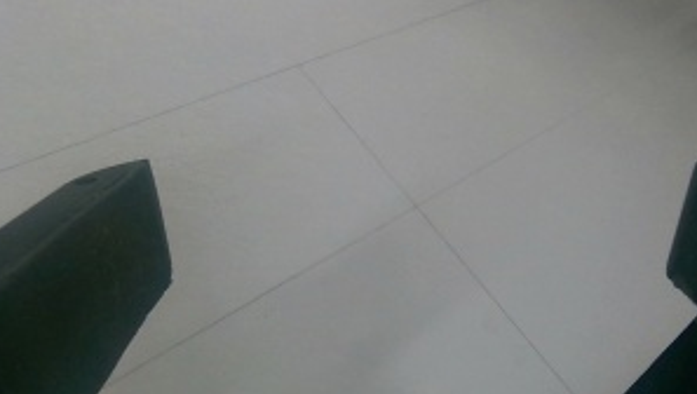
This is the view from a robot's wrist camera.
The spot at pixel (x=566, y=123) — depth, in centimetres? 26 centimetres
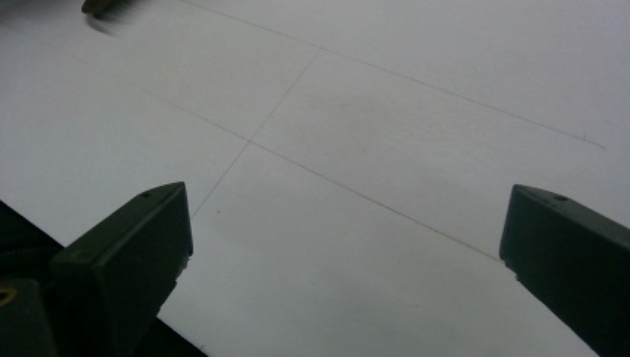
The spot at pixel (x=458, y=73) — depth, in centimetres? 22 centimetres
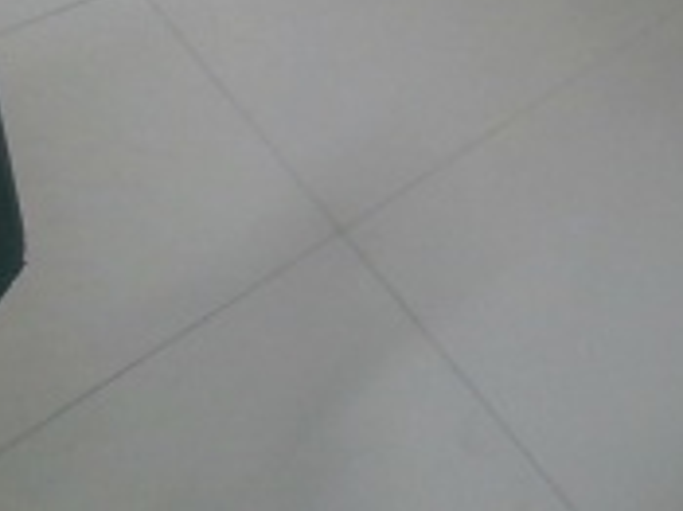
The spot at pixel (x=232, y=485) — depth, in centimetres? 18 centimetres
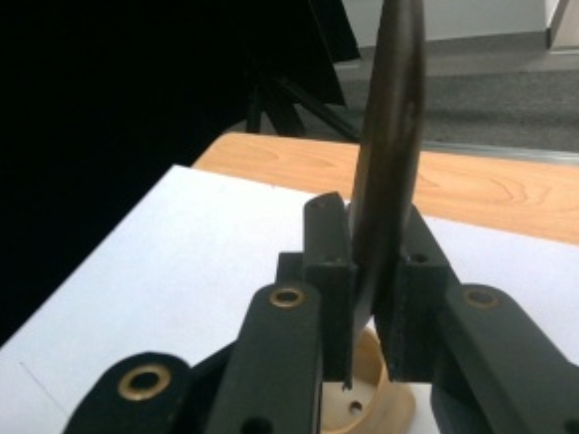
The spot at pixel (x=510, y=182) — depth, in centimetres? 39 centimetres
